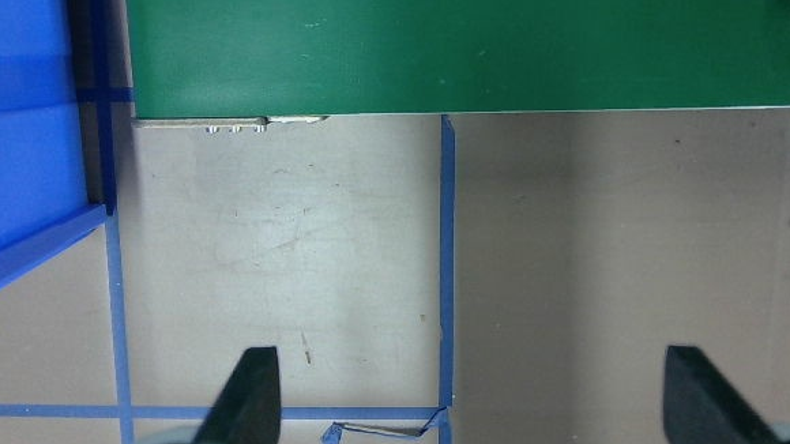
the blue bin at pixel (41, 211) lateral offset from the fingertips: 0.25 metres to the left.
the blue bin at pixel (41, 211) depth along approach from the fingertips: 0.23 metres.
